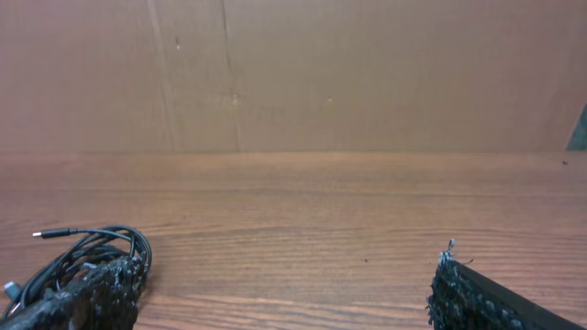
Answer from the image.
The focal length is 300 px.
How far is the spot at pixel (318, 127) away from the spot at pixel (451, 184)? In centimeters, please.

26.7 cm

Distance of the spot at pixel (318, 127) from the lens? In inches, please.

24.2 in

